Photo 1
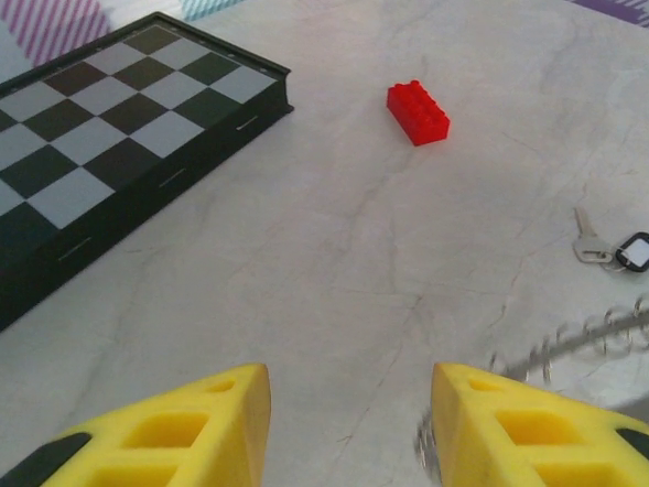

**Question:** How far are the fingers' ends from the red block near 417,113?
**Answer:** Straight-line range from the fingertips to the red block near 417,113: 31.4 cm.

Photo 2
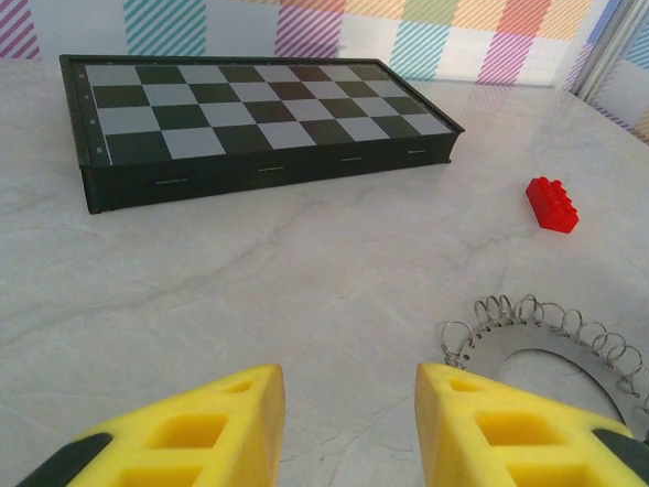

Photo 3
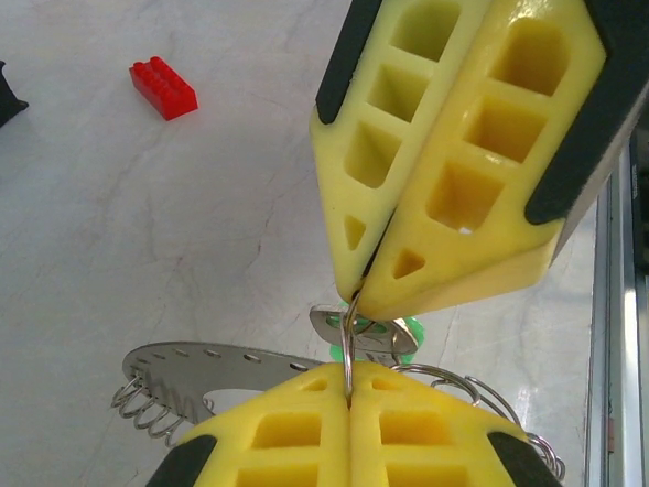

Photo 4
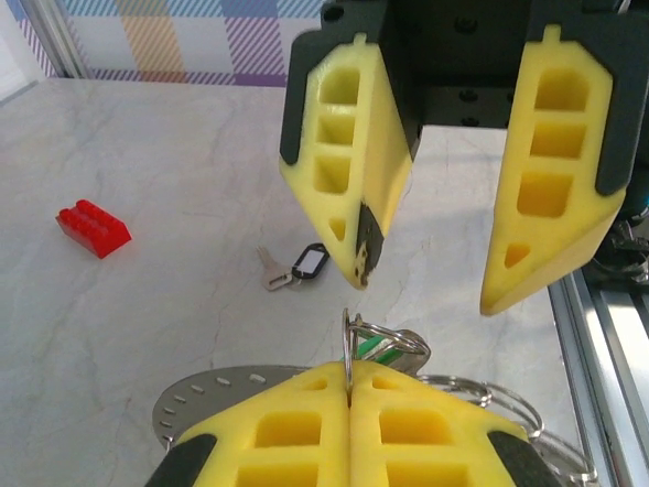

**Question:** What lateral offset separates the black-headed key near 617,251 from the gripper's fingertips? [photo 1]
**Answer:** Compared with the fingertips, the black-headed key near 617,251 sits off to the side by 18.8 cm to the right.

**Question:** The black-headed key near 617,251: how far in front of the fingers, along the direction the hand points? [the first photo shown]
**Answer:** Along where the gripper points, the separation between its tips and the black-headed key near 617,251 is 19.1 cm.

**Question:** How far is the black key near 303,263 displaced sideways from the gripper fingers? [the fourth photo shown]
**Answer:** The lateral move that lines the hand up with the black key near 303,263 is 3.5 cm to the left.

